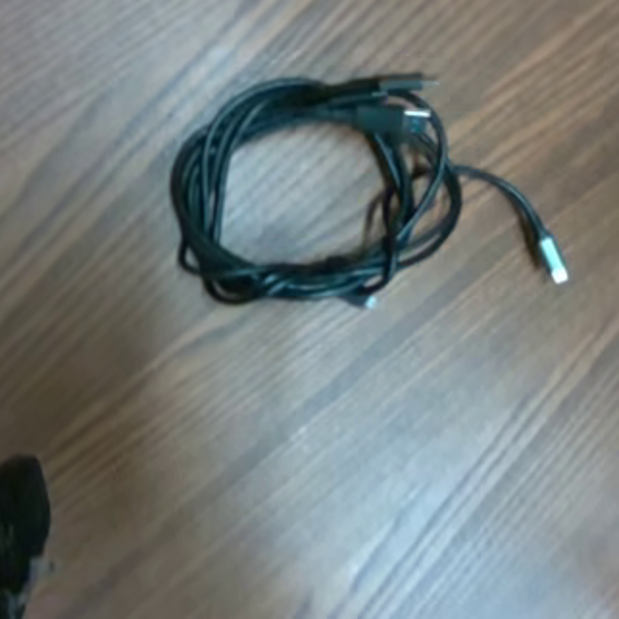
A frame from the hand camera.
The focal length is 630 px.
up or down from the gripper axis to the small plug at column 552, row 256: down
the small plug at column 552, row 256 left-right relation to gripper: right
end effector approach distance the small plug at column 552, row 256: 27.0 cm
